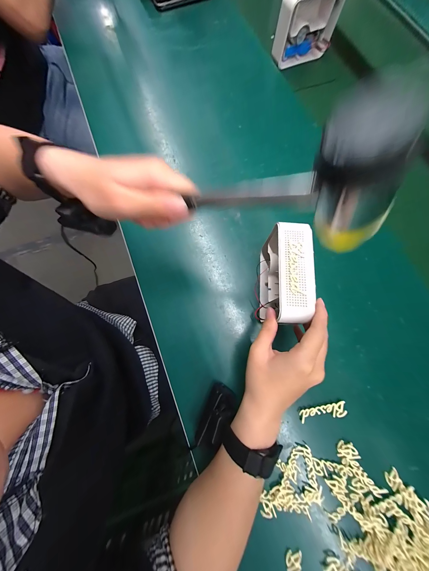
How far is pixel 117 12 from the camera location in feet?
1.62

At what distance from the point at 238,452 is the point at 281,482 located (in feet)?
0.36

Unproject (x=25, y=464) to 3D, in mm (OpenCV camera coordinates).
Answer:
(-134, 127, 132)

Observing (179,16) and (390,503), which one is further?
(179,16)

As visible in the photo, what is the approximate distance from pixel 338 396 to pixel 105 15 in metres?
1.01

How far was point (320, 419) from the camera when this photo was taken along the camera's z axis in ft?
0.85

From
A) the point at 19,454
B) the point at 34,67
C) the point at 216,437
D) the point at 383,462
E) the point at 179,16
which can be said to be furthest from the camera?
the point at 34,67

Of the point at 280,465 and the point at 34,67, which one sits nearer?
the point at 280,465

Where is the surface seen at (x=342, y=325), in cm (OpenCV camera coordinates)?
(20.2, 6.4, 29.3)

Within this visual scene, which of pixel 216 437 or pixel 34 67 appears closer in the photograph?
pixel 216 437

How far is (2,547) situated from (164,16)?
918mm

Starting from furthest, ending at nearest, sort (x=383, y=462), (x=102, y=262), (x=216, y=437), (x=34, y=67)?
(x=102, y=262) → (x=34, y=67) → (x=383, y=462) → (x=216, y=437)

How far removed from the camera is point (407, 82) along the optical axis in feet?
1.69

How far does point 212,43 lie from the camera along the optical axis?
1.442 ft

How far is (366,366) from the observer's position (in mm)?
279

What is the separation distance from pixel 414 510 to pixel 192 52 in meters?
0.91

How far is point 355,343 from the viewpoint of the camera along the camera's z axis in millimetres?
287

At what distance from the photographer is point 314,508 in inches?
9.57

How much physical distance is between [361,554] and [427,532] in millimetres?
86

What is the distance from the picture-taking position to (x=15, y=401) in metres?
0.15

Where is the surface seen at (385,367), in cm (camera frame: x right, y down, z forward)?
(25.5, 12.2, 27.8)

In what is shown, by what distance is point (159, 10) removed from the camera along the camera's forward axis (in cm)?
47.7

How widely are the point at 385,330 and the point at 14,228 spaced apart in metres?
1.93
